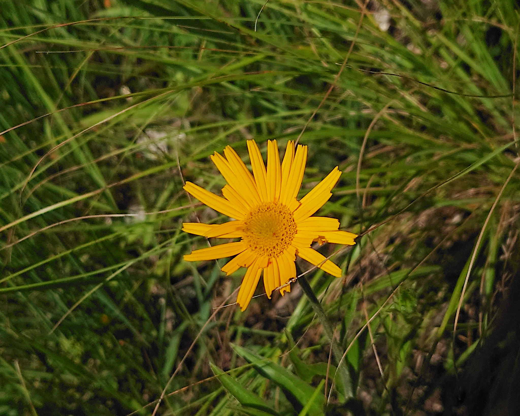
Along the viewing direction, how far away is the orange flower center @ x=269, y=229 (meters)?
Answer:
0.22 meters
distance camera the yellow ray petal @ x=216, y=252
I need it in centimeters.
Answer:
22 centimeters
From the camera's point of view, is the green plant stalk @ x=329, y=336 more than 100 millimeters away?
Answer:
Yes
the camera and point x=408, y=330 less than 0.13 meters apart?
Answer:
No
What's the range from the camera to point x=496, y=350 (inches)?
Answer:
9 inches
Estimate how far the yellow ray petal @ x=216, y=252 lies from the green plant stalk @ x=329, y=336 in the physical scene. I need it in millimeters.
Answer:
44 millimeters
